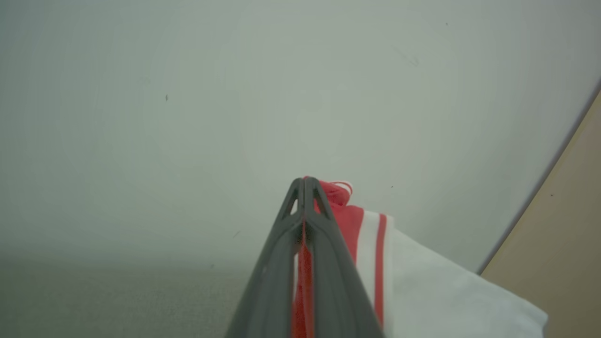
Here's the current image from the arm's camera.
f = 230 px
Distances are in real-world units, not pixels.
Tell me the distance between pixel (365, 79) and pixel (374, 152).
183 mm
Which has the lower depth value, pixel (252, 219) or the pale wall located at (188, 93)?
The pale wall located at (188, 93)
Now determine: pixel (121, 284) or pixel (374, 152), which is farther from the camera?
Pixel (374, 152)
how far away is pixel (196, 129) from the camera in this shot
408 mm
